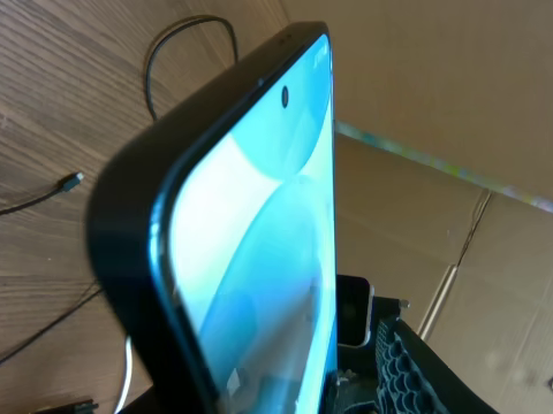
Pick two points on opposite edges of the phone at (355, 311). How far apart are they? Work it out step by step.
Physical size ≈ 4.1 cm
Endpoints: (355, 276), (355, 346)
Size in pixels = 346 - 276 = 70 px
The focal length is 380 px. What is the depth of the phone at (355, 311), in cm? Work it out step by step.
Distance = focal length · physical size / size in pixels = 380 · 4.1 / 70 = 22.3 cm
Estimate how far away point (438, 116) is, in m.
0.736
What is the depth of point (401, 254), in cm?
95.0
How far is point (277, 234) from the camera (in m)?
0.063
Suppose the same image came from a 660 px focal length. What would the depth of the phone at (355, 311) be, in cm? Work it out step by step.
Distance = focal length · physical size / size in pixels = 660 · 4.1 / 70 = 38.7 cm
